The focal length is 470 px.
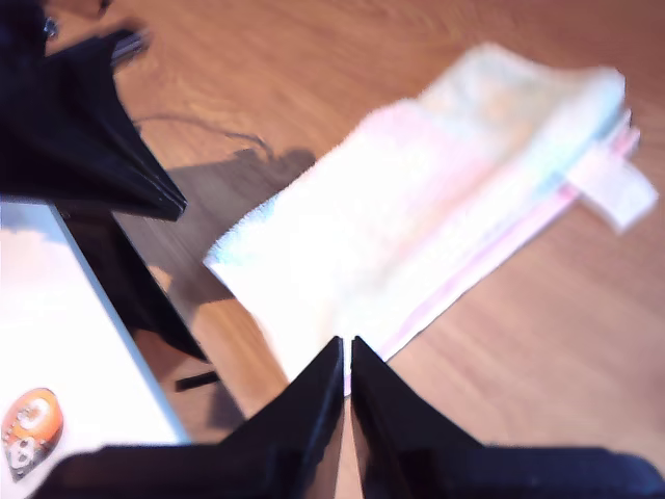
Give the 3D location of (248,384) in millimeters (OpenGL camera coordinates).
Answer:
(-47, -69, -246)

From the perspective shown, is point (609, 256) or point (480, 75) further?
point (480, 75)

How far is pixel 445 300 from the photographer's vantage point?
24.2 centimetres

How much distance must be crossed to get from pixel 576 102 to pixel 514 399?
0.183 metres

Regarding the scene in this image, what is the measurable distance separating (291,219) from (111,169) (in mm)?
108

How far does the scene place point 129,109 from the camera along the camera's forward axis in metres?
0.421

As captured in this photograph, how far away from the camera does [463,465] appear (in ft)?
0.178

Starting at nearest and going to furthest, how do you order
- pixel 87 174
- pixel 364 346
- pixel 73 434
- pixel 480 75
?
pixel 364 346 → pixel 87 174 → pixel 73 434 → pixel 480 75

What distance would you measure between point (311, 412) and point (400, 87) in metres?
0.308

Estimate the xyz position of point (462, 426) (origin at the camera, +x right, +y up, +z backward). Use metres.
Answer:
(0.054, -0.077, -0.208)

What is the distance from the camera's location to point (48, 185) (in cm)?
21.5

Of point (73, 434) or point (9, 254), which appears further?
point (9, 254)

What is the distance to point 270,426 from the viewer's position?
3.27 inches

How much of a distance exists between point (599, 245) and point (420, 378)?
0.377 ft

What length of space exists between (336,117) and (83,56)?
17.9 centimetres

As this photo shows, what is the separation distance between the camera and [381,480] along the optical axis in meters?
0.086

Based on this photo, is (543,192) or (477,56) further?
(477,56)

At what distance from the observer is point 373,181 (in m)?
0.292

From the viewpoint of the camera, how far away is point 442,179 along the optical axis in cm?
28.5

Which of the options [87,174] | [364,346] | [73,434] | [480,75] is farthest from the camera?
[480,75]

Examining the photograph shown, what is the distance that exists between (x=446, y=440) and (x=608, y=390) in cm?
16.0

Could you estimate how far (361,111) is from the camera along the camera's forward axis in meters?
0.347

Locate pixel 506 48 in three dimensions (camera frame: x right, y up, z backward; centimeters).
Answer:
(12.3, 15.0, -34.8)
